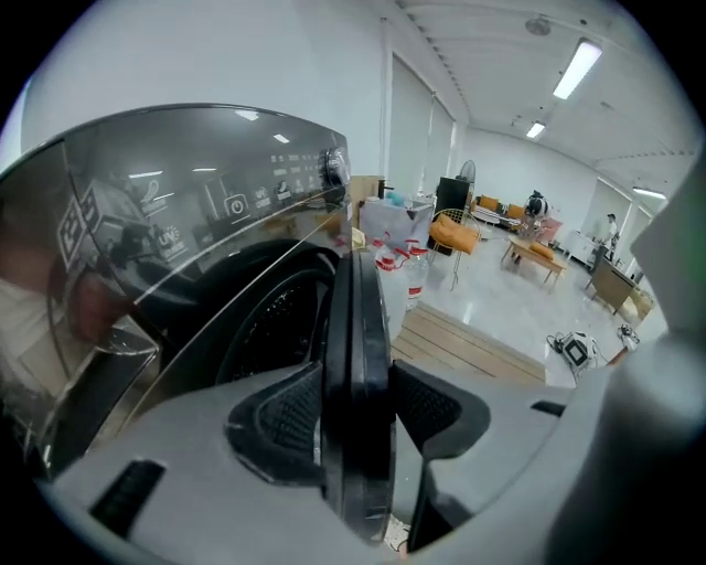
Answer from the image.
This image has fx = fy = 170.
Measured from the camera, the surface at (342, 245) is 33 cm away.
Between the surface at (423, 310) and the surface at (435, 341), the distance is 35 cm.
From the lens, the surface at (318, 131) is about 17 cm away.
From the lens, the surface at (282, 201) is about 14 cm away.
The camera sees the surface at (387, 147) at a depth of 136 cm.
The surface at (423, 310) has a depth from the camera of 132 cm.
The distance separating the surface at (282, 201) and the surface at (223, 193) is roughly 6 cm.
The camera sees the surface at (435, 341) at a depth of 100 cm.
